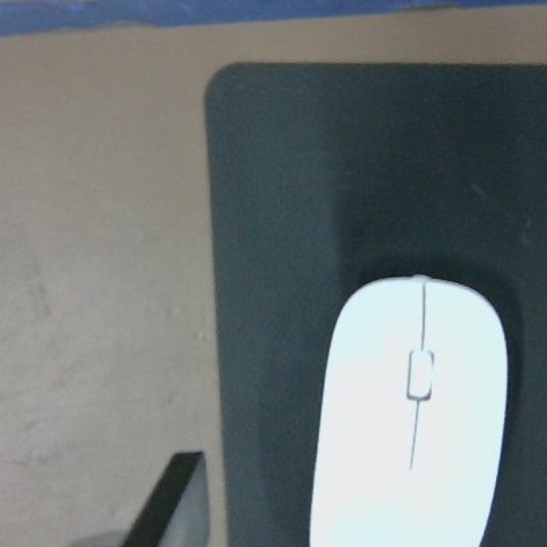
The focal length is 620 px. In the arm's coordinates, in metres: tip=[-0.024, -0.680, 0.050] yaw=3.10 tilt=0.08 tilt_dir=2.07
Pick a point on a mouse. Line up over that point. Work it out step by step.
Mouse: pixel (413, 412)
Where the gripper would land: (382, 417)
Gap right in the picture ≈ 0.009 m
Gap up in the picture ≈ 0.000 m
Picture right, in the arm's axes = (cos(yaw), sin(yaw)) = (cos(3.10), sin(3.10)) = (-0.999, 0.042)
Picture up, in the arm's axes = (-sin(yaw), cos(yaw)) = (-0.042, -0.999)
Move = gap right × picture right + gap up × picture up = 0.009 × (-0.999, 0.042) + 0.000 × (-0.042, -0.999) = (-0.009, 0.000) m
Goal = tip + move = (-0.024, -0.680) + (-0.009, 0.000) = (-0.033, -0.680) m
Length of the move = √((-0.009)² + 0.000²) = 0.009 m
Lined up before moving (within 0.02 m)? 0.009 < 0.02, so yes
